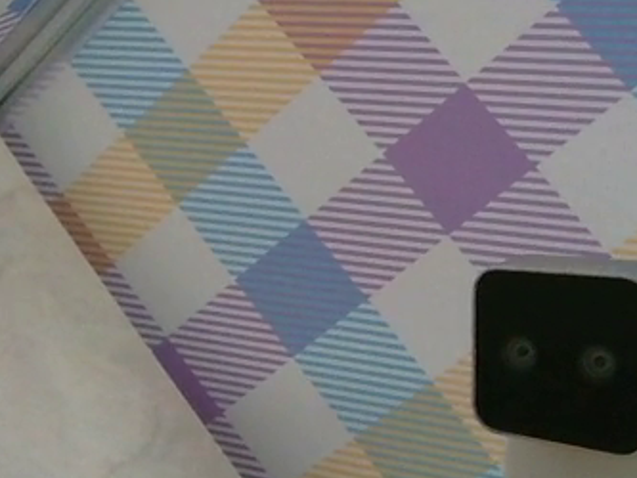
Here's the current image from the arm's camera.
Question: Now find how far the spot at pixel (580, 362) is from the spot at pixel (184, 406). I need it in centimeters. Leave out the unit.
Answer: 49.6

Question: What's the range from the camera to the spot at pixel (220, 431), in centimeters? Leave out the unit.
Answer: 69.3

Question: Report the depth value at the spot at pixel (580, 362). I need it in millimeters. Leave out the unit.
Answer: 169

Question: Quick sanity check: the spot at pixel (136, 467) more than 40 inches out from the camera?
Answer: No.

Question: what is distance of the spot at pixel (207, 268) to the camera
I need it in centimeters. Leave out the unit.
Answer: 68.8

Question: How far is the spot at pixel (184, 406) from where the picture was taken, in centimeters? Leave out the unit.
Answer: 62.1

